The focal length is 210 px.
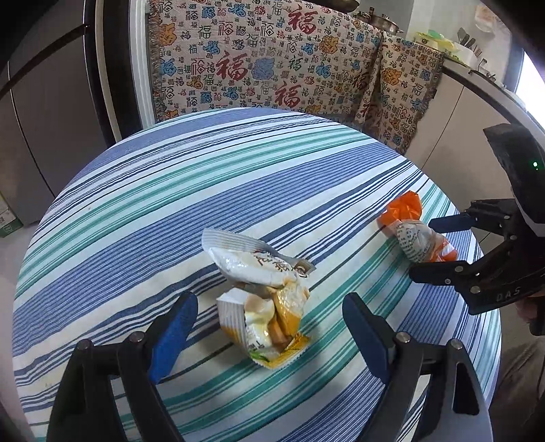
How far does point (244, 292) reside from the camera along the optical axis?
104 mm

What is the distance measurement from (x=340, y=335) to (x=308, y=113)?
0.96m

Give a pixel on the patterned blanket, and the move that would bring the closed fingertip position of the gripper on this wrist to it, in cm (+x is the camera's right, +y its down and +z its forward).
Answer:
(273,61), offset (1.6, -68.8, 45.5)

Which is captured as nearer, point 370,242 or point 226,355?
point 226,355

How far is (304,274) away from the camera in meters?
0.15

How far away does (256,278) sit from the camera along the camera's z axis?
10.6 centimetres

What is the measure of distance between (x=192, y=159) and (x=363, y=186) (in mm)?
214

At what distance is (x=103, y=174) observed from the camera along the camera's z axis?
0.656 ft

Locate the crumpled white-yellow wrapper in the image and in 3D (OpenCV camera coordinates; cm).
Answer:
[262,292], at (-0.3, 3.1, 10.8)

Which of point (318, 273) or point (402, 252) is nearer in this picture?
point (318, 273)

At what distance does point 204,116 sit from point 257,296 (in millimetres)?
334

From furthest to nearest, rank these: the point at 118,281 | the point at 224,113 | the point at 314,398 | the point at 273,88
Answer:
the point at 273,88, the point at 224,113, the point at 118,281, the point at 314,398

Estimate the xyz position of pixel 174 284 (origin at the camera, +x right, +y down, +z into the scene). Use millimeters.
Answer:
(-69, 37, 138)

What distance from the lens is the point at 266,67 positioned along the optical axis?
0.60 meters

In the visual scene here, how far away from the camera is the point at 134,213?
171 millimetres

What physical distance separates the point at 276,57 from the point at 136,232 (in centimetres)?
79.6

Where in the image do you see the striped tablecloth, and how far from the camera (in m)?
(238,170), 0.225 m

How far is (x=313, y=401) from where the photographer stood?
3.97 inches

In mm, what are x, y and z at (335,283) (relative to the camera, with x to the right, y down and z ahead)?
(53, 38, 156)

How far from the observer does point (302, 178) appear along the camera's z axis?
230 millimetres
